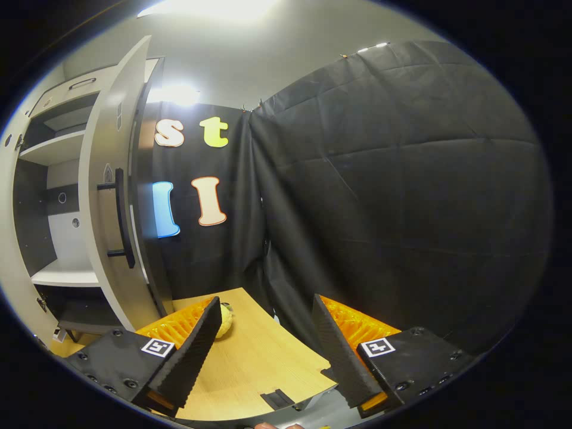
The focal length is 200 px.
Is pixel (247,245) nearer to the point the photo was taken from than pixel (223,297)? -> No.
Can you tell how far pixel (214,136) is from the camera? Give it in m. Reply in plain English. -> Around 1.094 m.
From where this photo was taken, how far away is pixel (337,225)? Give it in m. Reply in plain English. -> Close to 0.768 m.
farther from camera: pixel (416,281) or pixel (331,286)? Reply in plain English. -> Pixel (331,286) is more distant.
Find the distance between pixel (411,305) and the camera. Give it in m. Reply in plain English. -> 0.510 m, roughly.
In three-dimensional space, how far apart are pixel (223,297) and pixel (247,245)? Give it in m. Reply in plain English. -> It's about 0.387 m.
